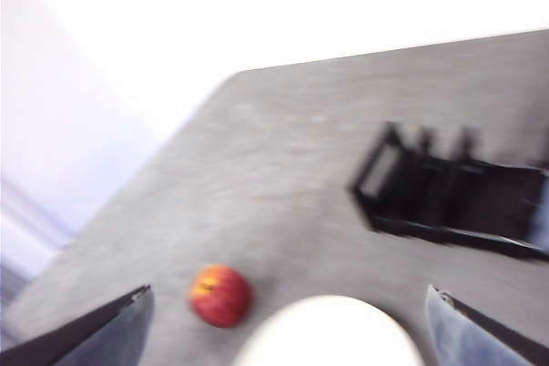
Query: How far is the apple at (219,295) beyond where the jaws currently end, along the gripper axis?
Result: Close to 11.7 inches.
Query: Which side of the fingers is the apple at (219,295) on, and how far over?
Result: 3.6 inches to the left, more or less.
